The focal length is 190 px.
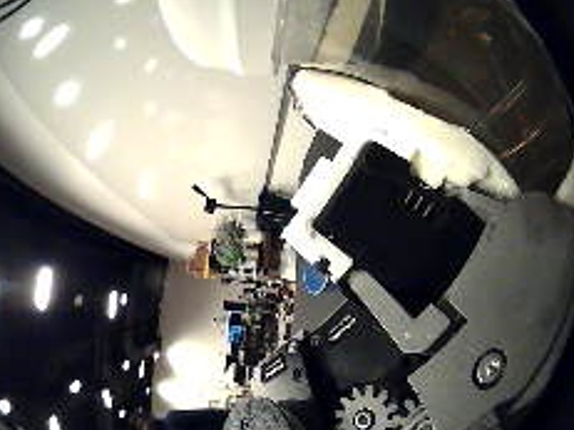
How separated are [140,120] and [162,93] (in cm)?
21.6

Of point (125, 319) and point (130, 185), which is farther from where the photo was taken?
point (125, 319)

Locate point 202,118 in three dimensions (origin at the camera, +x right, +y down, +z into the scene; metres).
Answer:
(-0.319, -0.389, 0.660)

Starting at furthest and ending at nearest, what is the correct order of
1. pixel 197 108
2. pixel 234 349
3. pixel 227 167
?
pixel 234 349 → pixel 227 167 → pixel 197 108

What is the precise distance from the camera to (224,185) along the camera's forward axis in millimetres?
1147

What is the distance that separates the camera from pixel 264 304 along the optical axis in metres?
5.084

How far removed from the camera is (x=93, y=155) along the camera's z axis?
0.783 metres

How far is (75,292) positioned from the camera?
223.7 centimetres

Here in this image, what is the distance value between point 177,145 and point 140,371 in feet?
23.023

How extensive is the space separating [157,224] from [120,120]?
6.135 feet

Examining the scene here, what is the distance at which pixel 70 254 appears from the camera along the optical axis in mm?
2233

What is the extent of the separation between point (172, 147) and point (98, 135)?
0.450 m

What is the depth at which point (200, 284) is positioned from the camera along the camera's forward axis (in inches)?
237.04

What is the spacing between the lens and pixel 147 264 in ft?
17.066

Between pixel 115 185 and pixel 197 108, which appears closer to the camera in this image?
pixel 197 108

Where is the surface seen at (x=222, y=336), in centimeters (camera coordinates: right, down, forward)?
(-200.7, 416.3, 556.9)

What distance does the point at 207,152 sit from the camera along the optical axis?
0.859m

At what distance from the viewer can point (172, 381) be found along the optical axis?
15.155ft

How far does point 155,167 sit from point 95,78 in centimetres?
64.3

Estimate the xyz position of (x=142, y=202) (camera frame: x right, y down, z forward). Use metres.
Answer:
(-1.326, -0.119, 1.467)

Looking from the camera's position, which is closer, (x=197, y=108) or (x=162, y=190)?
(x=197, y=108)

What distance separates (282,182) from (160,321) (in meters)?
7.360

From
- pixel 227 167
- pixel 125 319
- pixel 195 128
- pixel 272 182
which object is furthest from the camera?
pixel 125 319
